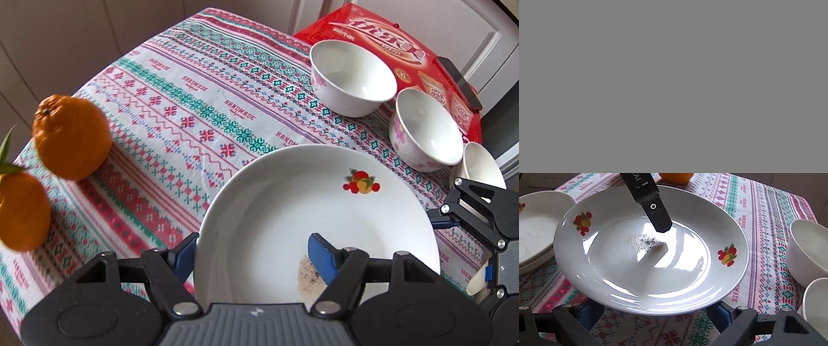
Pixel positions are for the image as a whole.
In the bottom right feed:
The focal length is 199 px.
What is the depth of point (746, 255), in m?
0.14
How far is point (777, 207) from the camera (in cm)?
35.2
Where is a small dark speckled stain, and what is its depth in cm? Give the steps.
Pixel: (646, 242)
Edges: (633, 246), (654, 237)
Size in the image = √((654 − 633)² + (246 − 237)²) = 23 px
True size ≈ 2.2 cm
Distance = focal length × true size ÷ size in the image = 199 × 2.2 ÷ 23 = 19.0 cm
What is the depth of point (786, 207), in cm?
35.6
